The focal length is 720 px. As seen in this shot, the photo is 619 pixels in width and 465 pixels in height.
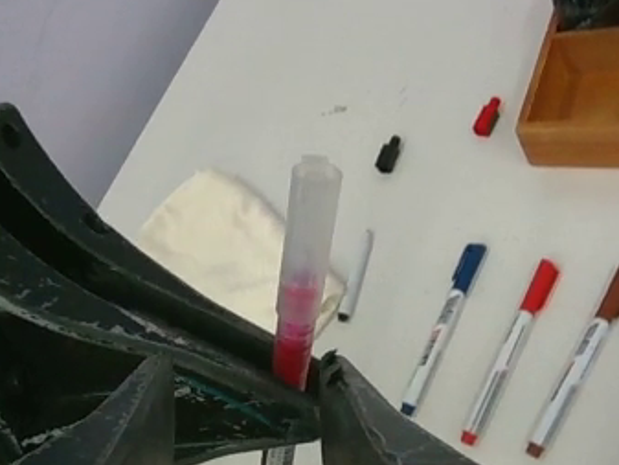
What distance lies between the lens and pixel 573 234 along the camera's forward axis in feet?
1.721

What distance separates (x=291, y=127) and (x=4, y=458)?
1.898 feet

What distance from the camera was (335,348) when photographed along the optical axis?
56.9cm

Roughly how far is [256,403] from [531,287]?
1.206 ft

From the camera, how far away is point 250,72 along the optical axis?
0.812m

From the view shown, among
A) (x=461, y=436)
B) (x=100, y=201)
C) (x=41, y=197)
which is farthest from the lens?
(x=100, y=201)

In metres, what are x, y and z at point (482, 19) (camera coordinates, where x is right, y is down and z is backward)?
(0.156, -0.194, -0.682)

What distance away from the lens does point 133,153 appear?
84.3cm

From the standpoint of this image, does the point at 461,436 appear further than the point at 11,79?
No

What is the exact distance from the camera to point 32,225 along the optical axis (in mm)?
184

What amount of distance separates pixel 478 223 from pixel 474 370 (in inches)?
4.77

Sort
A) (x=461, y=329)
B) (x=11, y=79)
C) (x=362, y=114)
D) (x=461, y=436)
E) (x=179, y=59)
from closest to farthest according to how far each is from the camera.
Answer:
(x=461, y=436)
(x=461, y=329)
(x=362, y=114)
(x=11, y=79)
(x=179, y=59)

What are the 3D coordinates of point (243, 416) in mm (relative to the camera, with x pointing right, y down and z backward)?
(-17, 48, -184)

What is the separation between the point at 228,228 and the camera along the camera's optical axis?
67.4 centimetres

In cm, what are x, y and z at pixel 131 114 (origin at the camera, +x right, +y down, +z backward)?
(-22.7, -14.9, -90.7)

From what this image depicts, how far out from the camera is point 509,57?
0.641 m

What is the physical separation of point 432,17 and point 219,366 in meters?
0.603

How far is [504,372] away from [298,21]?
48.6 cm

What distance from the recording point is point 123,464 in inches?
3.40

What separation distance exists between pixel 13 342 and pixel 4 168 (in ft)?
0.148

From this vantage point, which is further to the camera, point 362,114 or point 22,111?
point 22,111

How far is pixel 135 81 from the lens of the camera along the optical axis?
0.904 metres

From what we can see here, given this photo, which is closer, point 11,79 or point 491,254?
point 491,254
